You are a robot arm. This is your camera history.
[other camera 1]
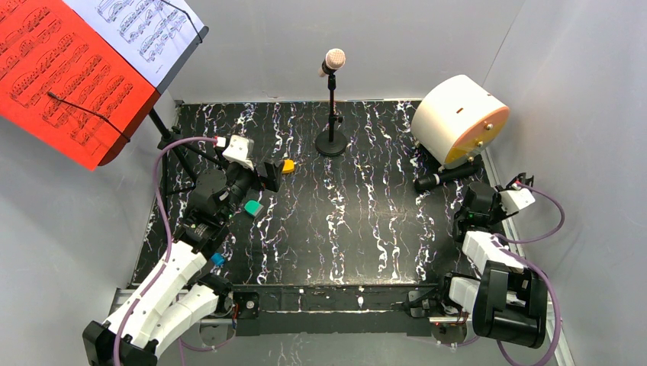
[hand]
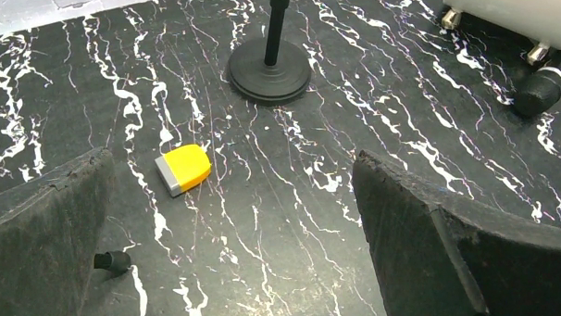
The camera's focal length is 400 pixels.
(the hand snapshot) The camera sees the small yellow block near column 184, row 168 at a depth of 43 centimetres.
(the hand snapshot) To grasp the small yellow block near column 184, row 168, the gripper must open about 5 centimetres.
